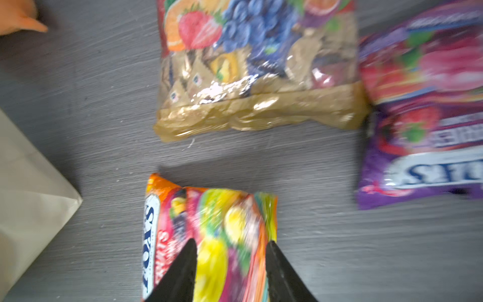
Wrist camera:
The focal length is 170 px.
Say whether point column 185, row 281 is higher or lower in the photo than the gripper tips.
Lower

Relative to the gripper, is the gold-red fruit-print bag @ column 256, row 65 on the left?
No

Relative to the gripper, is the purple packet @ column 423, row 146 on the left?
No

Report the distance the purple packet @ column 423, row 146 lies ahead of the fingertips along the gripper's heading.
0.057 m

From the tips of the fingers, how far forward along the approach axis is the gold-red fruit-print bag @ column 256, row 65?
0.092 m

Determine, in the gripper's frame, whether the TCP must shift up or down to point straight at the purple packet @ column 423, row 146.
Up

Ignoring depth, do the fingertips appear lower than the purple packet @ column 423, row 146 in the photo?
Yes

